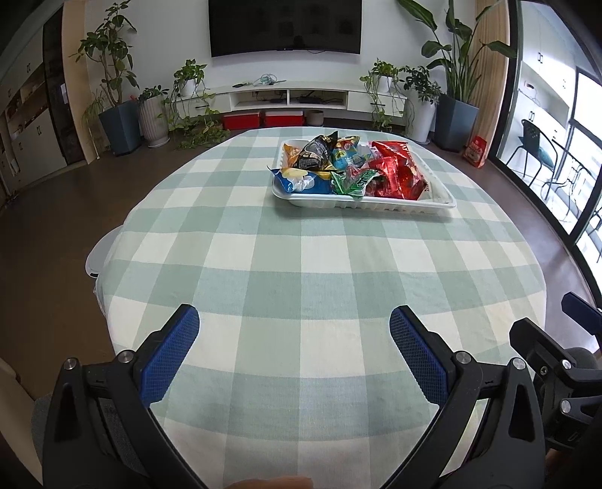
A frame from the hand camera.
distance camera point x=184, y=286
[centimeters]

21.3

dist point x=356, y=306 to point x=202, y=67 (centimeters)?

228.2

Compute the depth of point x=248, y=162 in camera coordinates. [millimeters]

398

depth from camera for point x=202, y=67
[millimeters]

1536

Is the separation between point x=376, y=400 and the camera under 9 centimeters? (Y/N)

N

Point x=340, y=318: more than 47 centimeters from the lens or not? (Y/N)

N

